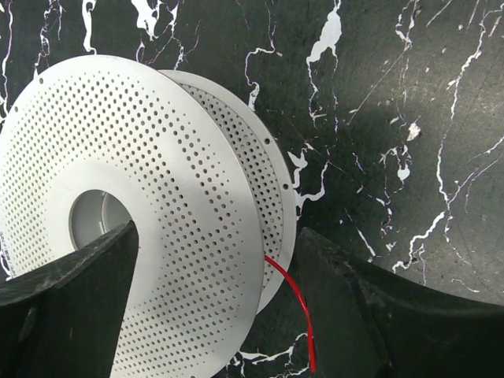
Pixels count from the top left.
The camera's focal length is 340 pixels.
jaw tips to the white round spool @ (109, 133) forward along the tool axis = 0.053 m.
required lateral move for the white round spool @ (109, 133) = Left.
